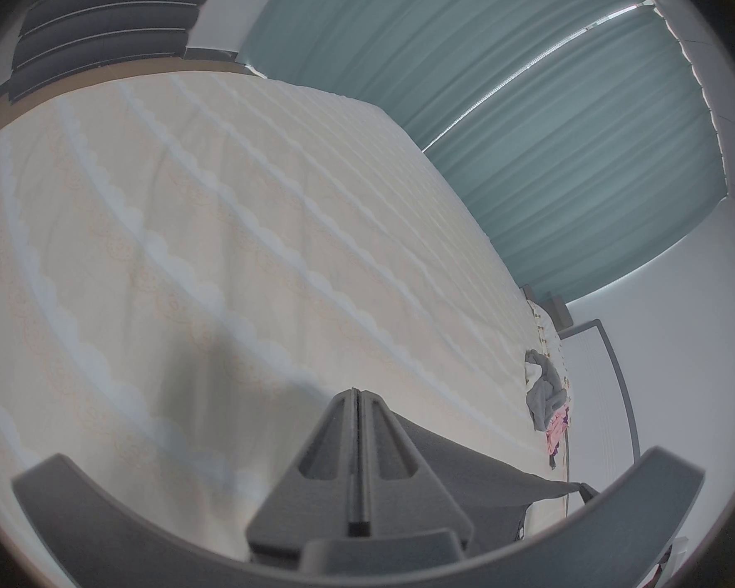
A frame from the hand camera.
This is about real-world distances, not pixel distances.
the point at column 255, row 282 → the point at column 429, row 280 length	26.2 centimeters
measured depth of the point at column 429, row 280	33.5 centimeters
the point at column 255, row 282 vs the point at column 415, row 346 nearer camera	the point at column 255, row 282
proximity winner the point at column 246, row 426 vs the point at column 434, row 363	the point at column 246, row 426
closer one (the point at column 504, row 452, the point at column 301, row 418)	the point at column 301, row 418
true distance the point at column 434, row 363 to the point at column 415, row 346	3.9 centimeters
